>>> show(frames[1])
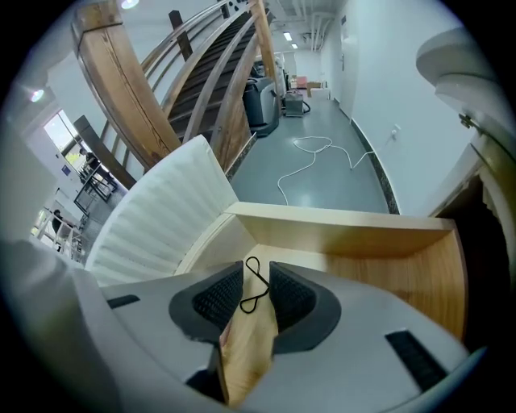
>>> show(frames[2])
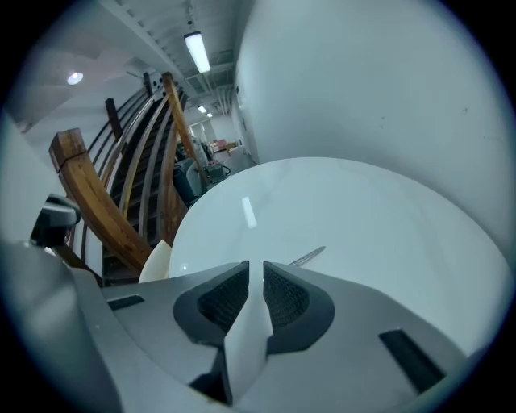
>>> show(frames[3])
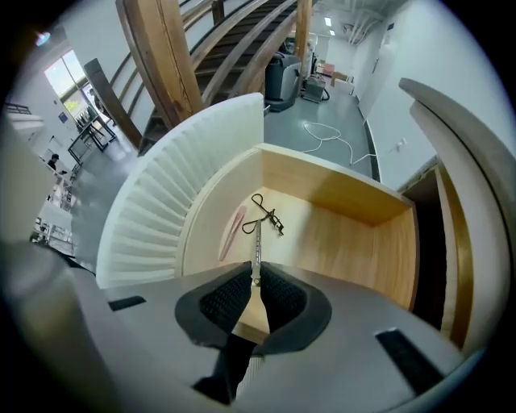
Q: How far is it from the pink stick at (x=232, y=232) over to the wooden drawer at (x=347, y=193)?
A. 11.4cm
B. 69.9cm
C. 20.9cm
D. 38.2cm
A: C
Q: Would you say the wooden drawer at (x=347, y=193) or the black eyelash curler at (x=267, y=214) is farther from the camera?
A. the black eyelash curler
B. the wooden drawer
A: A
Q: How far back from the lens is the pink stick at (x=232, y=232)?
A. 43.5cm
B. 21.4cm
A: B
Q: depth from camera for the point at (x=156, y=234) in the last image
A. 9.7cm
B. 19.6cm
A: A
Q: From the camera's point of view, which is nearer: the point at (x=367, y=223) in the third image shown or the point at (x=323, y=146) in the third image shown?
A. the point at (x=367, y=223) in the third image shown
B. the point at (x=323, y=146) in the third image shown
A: A
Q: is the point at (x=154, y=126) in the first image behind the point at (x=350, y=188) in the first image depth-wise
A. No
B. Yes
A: A
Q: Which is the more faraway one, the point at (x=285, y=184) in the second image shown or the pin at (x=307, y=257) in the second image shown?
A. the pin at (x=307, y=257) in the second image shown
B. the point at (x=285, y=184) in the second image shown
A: B
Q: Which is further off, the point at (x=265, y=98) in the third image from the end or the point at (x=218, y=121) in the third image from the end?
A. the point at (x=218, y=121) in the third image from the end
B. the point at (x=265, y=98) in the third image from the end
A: B
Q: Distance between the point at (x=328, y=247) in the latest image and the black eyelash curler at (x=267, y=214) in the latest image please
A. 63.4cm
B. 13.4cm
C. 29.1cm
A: B
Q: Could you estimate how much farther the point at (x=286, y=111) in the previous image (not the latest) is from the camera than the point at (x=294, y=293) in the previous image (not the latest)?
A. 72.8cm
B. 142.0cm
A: A
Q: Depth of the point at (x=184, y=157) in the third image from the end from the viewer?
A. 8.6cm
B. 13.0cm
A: A
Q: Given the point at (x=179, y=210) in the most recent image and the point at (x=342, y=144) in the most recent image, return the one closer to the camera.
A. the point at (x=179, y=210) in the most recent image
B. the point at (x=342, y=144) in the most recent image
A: A
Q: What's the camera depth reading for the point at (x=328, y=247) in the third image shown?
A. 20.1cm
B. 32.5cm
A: A
